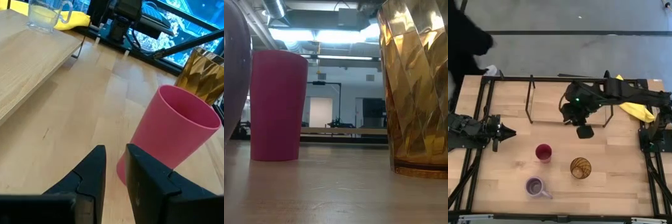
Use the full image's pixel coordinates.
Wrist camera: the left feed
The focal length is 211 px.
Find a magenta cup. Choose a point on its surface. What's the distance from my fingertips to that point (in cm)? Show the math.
Where the fingertips would meet: at (115, 156), depth ≈ 11.0 cm
Magenta cup: at (171, 136), depth ≈ 21.6 cm
Forward = object depth - fingertip depth = 21.6 - 11.0 = 10.6 cm
Right of the fingertips ≈ 6.8 cm
Down from the fingertips ≈ -0.2 cm
Total distance = √(forward² + right² + down²) = √(10.6² + 6.8² + (-0.2)²) = 12.6 cm
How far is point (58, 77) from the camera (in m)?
0.45
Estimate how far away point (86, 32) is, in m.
0.72
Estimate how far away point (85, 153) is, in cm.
30.8
